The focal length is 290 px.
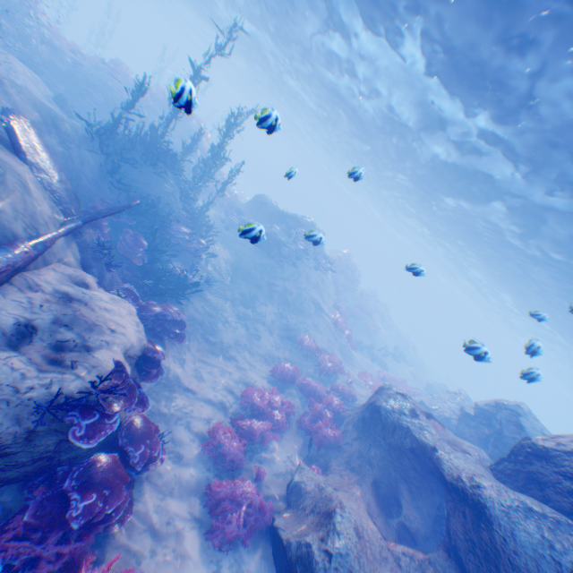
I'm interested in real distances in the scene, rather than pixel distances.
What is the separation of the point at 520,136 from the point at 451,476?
40.8ft

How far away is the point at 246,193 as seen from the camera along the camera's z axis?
161 ft

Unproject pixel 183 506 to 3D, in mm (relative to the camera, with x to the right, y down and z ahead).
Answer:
(-2398, 5098, 6645)

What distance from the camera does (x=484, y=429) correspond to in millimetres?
11891

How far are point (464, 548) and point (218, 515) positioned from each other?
211 inches

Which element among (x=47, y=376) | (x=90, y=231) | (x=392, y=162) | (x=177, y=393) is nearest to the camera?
(x=47, y=376)

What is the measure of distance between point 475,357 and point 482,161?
12.1 meters

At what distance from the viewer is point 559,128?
9633mm

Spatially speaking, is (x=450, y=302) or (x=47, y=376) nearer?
(x=47, y=376)

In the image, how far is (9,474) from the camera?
4.41 meters

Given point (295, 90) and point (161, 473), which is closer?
point (161, 473)

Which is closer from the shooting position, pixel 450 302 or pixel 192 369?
pixel 192 369

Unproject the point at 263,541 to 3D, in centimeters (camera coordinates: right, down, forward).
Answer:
(-54, 599, 673)

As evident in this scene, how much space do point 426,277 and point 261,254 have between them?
66.7 m

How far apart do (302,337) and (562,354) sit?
36.9m

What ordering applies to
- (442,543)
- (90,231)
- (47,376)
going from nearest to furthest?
(47,376) < (442,543) < (90,231)

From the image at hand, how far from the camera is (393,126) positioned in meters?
18.8

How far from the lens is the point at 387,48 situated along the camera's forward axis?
12.9m

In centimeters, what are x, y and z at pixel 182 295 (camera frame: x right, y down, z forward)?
(-414, 37, 1138)

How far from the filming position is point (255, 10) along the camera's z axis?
66.2 ft

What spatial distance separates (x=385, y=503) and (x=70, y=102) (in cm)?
2592

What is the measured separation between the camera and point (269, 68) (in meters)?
29.2

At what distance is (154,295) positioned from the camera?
408 inches
